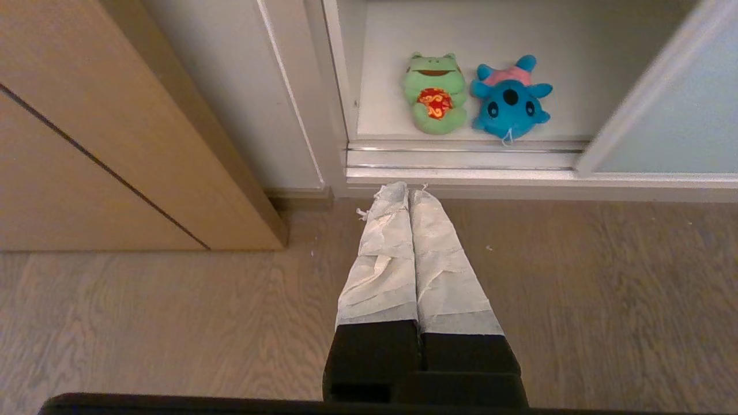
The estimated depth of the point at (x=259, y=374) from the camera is 68.7 cm.
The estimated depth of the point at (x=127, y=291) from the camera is 76.5 cm.
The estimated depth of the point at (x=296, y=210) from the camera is 82.3 cm.
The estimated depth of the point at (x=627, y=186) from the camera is 75.9 cm.
